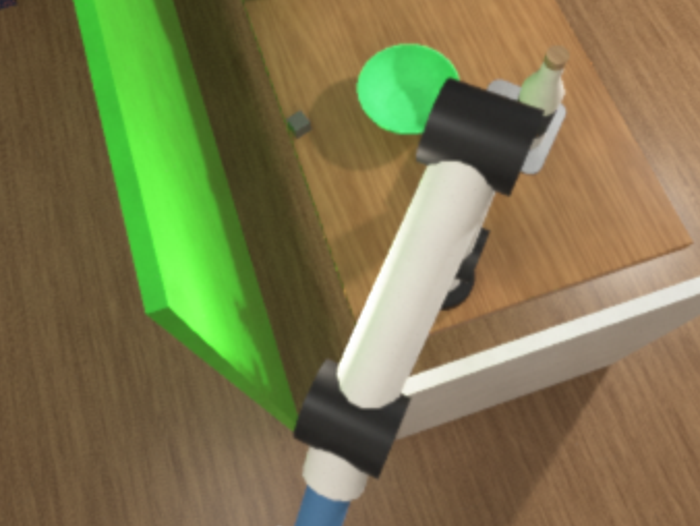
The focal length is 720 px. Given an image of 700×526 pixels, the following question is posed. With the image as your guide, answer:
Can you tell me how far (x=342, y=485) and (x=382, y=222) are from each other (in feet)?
1.99

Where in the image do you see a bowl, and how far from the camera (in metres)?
(402, 85), 1.315 metres

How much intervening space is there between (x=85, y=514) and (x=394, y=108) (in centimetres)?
118.4

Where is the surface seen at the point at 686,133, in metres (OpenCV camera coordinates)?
(0.903, -0.352, 1.962)

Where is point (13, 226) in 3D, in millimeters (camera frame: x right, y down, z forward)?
(-920, -101, 1940)

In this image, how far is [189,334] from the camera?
0.70 m

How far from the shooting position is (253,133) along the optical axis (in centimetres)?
200.2

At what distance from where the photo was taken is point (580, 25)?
2.07m

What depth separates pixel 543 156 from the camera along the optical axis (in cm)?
116.8

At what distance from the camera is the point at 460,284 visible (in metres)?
1.17

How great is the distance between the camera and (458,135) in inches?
24.09

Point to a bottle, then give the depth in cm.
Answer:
(545, 88), 101.0 cm

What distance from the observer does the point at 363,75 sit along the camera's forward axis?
1268 mm

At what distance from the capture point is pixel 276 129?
6.573ft

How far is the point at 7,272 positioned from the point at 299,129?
42.24 inches
